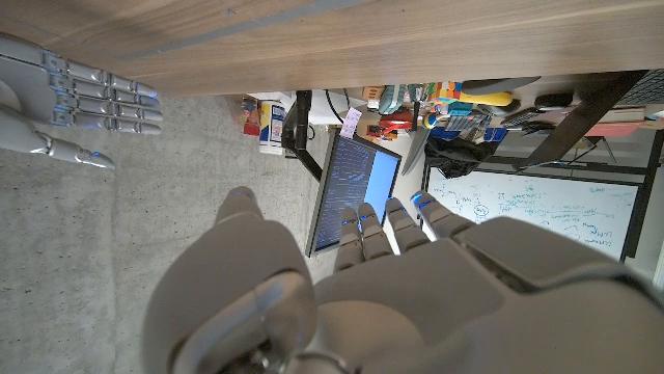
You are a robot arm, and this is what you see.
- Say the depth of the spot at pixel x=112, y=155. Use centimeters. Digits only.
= 72.4
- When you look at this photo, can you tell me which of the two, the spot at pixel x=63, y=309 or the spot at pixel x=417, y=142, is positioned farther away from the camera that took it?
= spot at pixel x=417, y=142
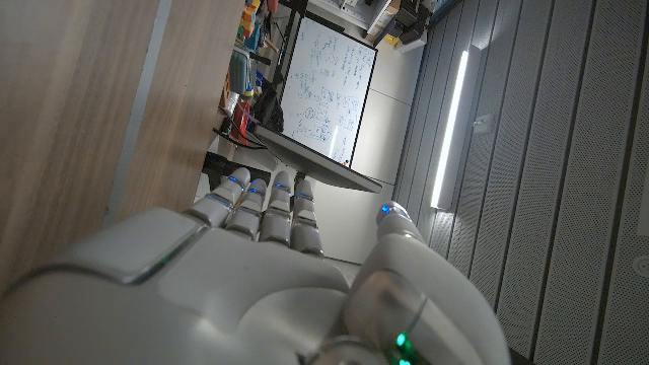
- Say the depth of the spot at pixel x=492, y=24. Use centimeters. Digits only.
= 177.5
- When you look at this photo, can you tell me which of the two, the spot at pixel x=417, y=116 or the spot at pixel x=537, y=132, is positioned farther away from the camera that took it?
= spot at pixel x=417, y=116
